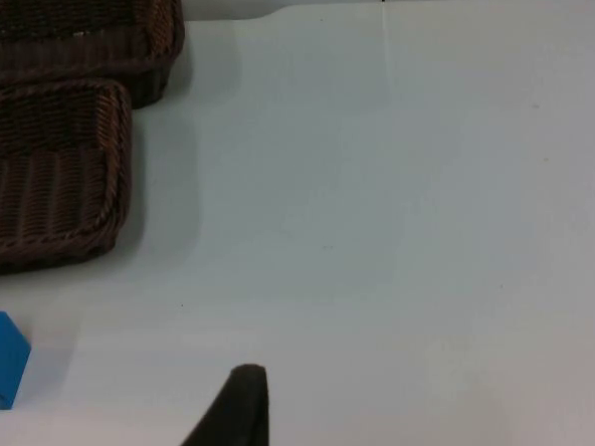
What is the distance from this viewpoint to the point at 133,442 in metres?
0.394

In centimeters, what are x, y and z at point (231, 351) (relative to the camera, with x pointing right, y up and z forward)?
(-4.7, -9.1, 43.4)

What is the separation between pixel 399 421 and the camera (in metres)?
0.395

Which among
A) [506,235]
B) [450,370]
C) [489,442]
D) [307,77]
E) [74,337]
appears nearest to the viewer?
[489,442]

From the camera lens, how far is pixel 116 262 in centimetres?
49.2

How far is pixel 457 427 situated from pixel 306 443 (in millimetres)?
97

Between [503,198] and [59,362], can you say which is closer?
[59,362]

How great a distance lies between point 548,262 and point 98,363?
0.342 metres

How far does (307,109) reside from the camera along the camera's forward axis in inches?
23.98

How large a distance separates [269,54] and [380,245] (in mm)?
289

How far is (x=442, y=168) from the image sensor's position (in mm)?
547

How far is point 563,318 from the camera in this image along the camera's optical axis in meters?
0.440

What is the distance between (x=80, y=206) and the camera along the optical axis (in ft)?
1.694

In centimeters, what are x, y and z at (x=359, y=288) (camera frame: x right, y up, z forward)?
(4.7, -5.0, 46.5)

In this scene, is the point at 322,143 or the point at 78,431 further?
the point at 322,143

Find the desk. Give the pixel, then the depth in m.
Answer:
[396,182], 0.538 m

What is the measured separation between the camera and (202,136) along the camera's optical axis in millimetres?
590

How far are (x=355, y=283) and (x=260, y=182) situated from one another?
13.7cm
